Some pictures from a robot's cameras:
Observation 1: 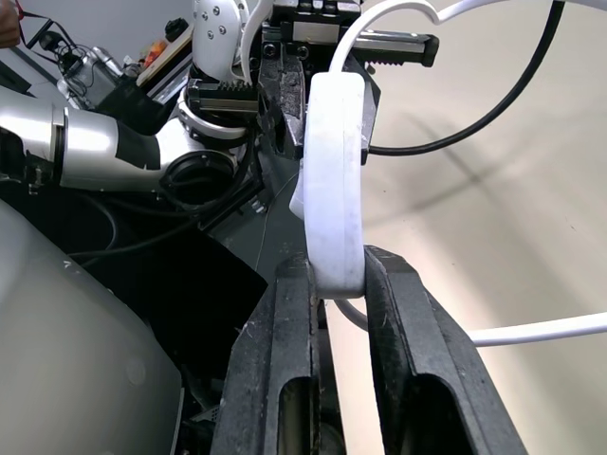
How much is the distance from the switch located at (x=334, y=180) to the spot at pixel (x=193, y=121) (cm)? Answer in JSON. {"result_cm": 24.2}
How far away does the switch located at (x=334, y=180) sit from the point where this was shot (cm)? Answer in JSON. {"result_cm": 9.2}
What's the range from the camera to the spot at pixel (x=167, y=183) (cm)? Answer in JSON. {"result_cm": 32.9}
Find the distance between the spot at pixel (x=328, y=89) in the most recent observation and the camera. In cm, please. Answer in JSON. {"result_cm": 9.5}
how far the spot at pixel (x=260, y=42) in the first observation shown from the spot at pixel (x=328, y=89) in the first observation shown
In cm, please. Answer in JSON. {"result_cm": 11.0}
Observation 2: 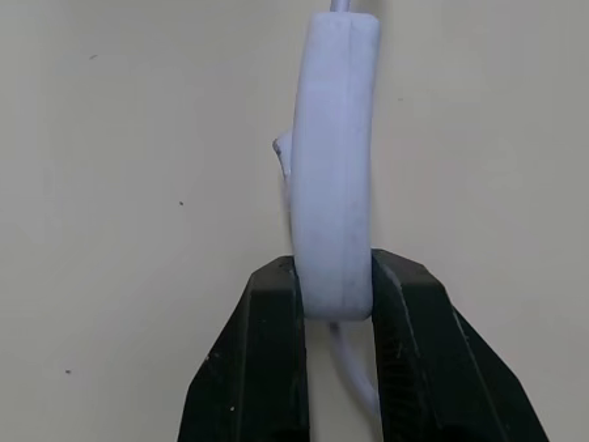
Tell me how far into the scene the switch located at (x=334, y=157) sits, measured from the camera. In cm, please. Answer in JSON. {"result_cm": 9.0}
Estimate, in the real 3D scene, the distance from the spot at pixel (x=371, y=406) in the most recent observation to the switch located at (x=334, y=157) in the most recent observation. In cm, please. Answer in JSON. {"result_cm": 4.8}
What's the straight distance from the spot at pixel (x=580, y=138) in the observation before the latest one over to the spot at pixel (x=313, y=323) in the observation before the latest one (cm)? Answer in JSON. {"result_cm": 25.9}
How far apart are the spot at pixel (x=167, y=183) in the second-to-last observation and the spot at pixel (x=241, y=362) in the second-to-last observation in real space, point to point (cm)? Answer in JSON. {"result_cm": 29.2}
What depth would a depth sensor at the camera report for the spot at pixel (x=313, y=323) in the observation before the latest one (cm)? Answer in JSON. {"result_cm": 6.9}
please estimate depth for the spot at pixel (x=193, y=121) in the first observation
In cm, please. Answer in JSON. {"result_cm": 30.2}
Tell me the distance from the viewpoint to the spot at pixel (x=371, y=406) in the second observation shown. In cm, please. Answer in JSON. {"result_cm": 9.8}
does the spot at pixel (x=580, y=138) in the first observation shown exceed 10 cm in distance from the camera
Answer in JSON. {"result": true}
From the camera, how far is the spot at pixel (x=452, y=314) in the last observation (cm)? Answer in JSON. {"result_cm": 7.2}
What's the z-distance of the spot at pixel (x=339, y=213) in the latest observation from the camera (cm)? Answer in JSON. {"result_cm": 8.8}
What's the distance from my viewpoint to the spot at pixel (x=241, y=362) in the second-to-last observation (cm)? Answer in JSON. {"result_cm": 6.4}
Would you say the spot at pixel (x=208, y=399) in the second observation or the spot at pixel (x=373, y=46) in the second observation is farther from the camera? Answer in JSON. {"result": "spot at pixel (x=373, y=46) in the second observation"}
